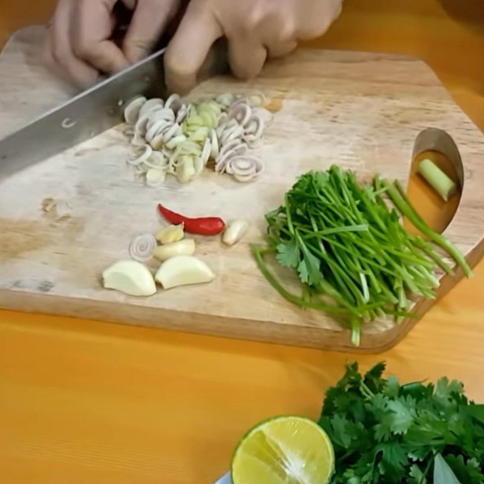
Operator: Pick the larger object: the red chili pepper or the cilantro bunch at 354,249.
Robot: the cilantro bunch
Operator: How far does the pile of chopped lemongrass extend at its longest? (Unit: m)
Robot: 0.076 metres
Operator: How wide do my fingers need to spread to hold the peeled garlic clove at 183,272? (Unit: m)
Robot: 0.016 metres
Operator: Figure out the length of the peeled garlic clove at 183,272. (Unit: m)
Robot: 0.030 metres
Operator: I'm about to grab the red chili pepper. How wide is it? (Unit: m)
Robot: 0.008 metres
Operator: is the cilantro bunch at 354,249 over 0.031 metres wide
(Y/N)
Robot: Y
Operator: Distance between the pile of chopped lemongrass at 196,136 and the peeled garlic clove at 183,272 please
(Unit: m)
Robot: 0.098 metres
